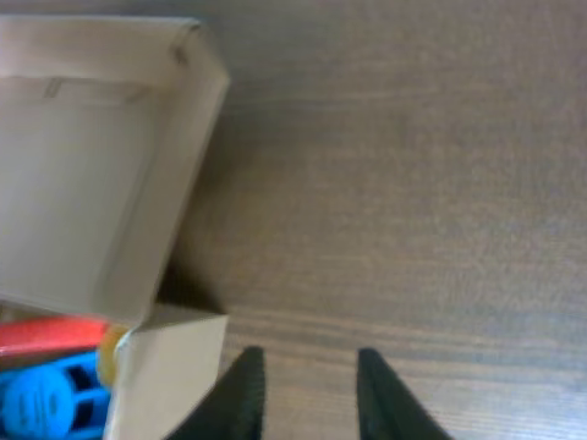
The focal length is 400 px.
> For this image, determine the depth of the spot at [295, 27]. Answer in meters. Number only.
0.293
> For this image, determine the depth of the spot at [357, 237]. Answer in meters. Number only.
0.257
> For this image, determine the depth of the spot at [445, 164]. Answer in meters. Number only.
0.250
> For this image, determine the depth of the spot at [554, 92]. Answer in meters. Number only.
0.239
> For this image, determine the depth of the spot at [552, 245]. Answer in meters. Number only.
0.226
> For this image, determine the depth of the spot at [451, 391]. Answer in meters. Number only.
0.229
